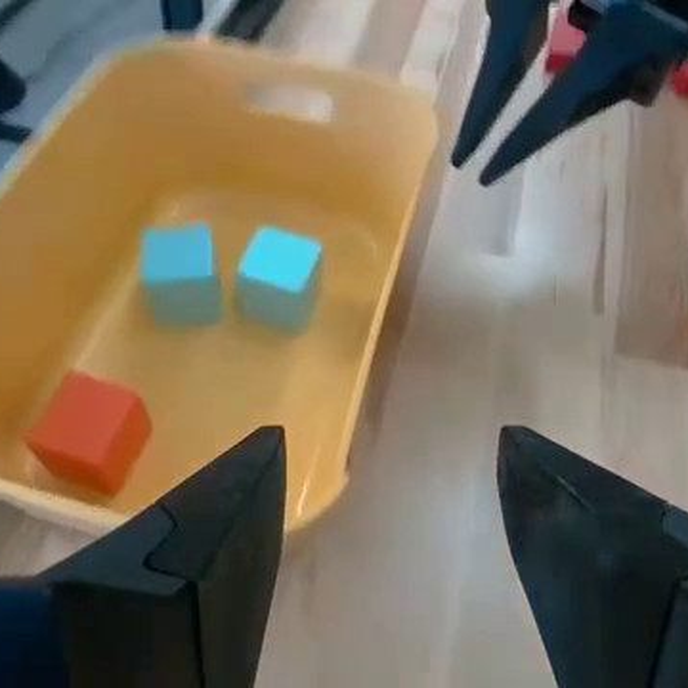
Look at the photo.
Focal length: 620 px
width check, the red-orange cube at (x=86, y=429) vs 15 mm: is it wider yes
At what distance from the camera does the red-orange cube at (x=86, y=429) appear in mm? 220 mm
